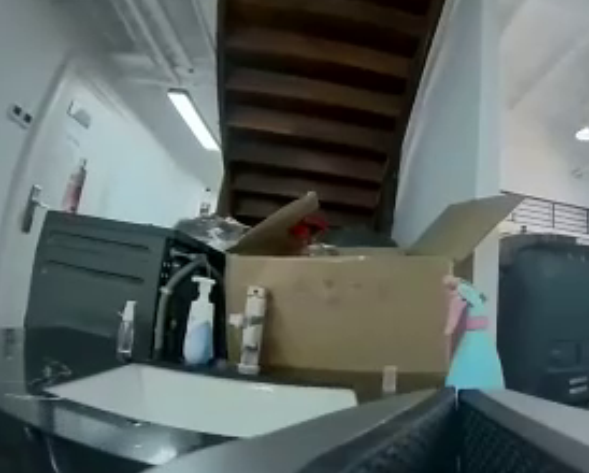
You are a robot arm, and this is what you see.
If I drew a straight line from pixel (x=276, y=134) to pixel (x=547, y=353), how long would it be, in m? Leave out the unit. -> 2.1
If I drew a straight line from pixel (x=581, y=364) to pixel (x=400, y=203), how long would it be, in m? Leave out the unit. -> 1.9
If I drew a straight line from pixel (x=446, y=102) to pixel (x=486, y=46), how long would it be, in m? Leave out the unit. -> 0.4
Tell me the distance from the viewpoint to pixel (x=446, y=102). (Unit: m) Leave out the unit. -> 1.5
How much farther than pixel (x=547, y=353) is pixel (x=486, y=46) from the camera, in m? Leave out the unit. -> 0.2
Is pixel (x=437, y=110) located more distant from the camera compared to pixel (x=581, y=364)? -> Yes
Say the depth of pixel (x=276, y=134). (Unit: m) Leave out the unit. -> 2.4
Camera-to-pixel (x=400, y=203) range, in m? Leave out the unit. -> 2.5
